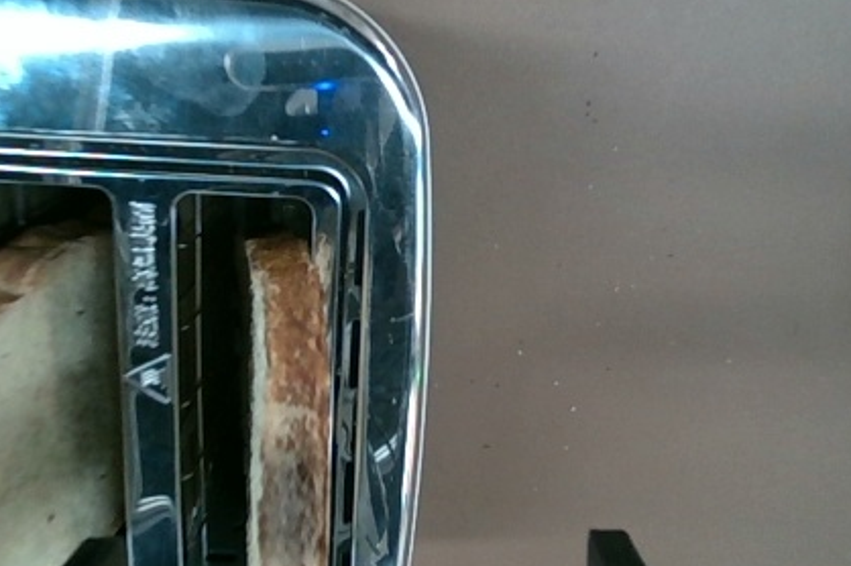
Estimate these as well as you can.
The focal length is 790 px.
From the toaster, the jaws are off to the right as seen in the photo.
Sliding the bread slice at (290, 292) over to the toaster would move it in the image in this vertical direction: up.
For the bread slice to be centred across the width of the image, it must move to the right.
